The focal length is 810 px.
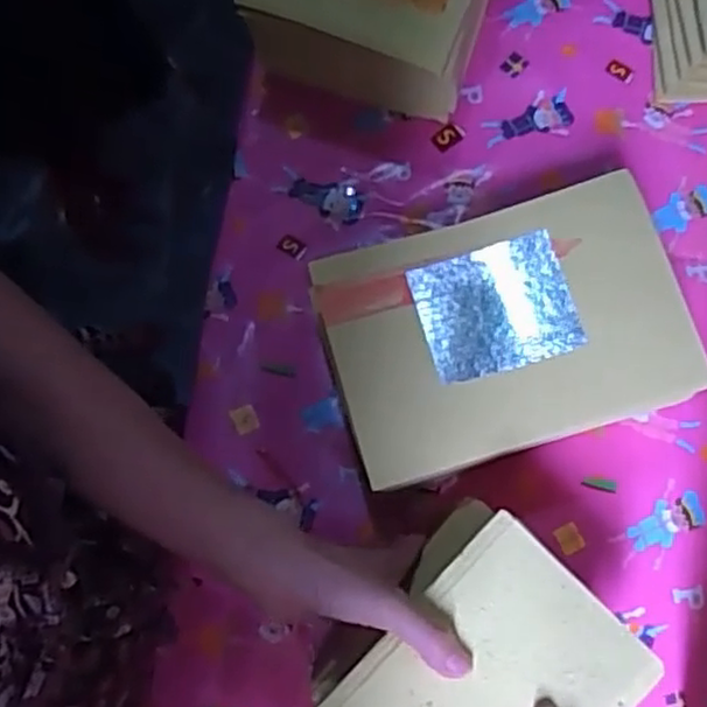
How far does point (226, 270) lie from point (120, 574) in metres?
0.274

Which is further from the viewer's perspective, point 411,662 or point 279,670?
point 279,670

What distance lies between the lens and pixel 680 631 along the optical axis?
54.3 cm

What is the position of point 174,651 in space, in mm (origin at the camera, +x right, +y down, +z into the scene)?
(-122, 209, 587)

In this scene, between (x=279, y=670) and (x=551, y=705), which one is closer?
(x=551, y=705)

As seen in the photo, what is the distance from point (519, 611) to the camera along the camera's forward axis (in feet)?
1.442

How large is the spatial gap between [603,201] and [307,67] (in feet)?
0.847

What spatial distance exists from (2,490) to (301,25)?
408 mm

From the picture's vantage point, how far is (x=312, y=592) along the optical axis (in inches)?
17.08

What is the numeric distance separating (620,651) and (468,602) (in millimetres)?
87

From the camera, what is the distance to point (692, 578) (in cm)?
55.3

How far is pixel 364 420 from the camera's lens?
53.6cm

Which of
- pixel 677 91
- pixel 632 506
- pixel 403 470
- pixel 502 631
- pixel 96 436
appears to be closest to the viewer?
pixel 96 436

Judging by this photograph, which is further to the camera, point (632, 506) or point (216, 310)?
point (216, 310)

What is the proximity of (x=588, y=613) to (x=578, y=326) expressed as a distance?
0.623ft

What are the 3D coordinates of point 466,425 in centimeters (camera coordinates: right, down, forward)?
(7.5, 4.7, 52.0)

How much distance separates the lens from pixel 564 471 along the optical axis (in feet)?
1.911

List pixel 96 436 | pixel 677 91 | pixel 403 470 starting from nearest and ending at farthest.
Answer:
pixel 96 436, pixel 403 470, pixel 677 91

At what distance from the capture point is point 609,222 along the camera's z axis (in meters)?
0.528

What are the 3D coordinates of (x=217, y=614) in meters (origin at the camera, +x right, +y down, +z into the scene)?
(-0.093, 0.186, 0.592)

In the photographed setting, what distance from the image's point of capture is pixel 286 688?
57.3 cm

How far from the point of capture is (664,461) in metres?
0.576

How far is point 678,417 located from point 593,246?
15.2 centimetres
